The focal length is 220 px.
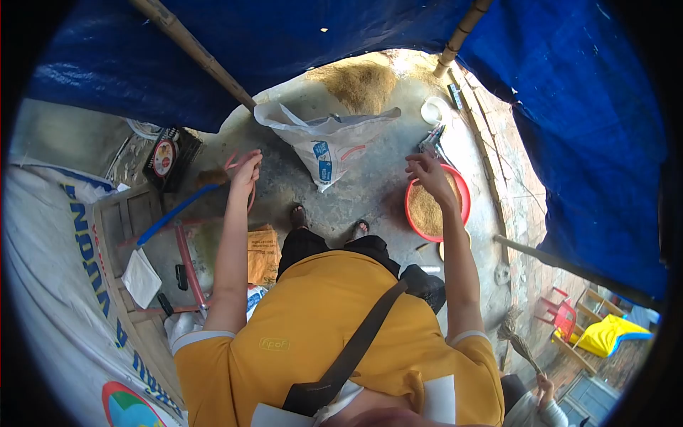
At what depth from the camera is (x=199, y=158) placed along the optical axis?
1.252 meters

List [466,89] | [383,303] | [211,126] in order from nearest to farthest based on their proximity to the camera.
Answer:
[383,303]
[211,126]
[466,89]

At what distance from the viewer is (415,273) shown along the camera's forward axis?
480 mm

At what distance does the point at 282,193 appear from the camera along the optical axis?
4.200ft

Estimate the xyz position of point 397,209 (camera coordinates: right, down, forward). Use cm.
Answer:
(36.0, -2.0, 133.0)

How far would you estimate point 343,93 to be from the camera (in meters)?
1.240

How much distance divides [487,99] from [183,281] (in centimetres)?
224.9

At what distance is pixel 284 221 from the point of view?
1297 mm

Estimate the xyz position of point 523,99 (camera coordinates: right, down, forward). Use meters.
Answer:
(0.862, -0.530, 0.640)

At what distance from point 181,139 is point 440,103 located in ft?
5.757

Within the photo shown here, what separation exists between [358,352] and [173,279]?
892 millimetres

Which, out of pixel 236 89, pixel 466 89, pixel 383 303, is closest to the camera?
pixel 383 303

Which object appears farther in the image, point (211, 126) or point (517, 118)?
point (211, 126)

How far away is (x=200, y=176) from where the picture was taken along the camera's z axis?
49.83 inches

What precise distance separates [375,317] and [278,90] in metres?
1.420

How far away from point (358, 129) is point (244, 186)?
0.347 meters

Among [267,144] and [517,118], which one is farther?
[267,144]

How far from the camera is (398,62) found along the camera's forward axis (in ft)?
4.095

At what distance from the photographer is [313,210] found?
4.211ft

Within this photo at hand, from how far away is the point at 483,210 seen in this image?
1.349 metres

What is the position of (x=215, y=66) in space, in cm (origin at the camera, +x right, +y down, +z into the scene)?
(-53.4, -63.1, 67.0)

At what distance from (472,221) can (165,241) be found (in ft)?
5.898

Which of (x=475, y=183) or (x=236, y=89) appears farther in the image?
(x=475, y=183)
